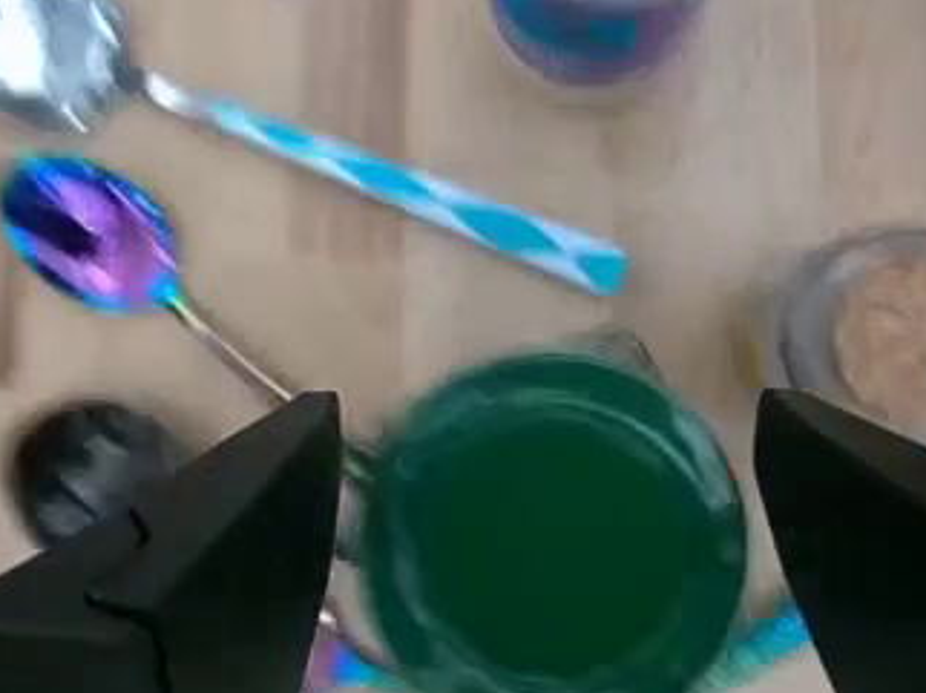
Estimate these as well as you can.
vertical end effector jog to the silver spoon at pixel (x=10, y=4) in wrist frame (centimeters): up 3.9
forward distance from fingertips along the approach axis to the purple-bowled spoon at pixel (x=87, y=225) (centimeters): 9.8
the silver spoon at pixel (x=10, y=4) forward distance from tips along the approach axis (centimeters): 11.8
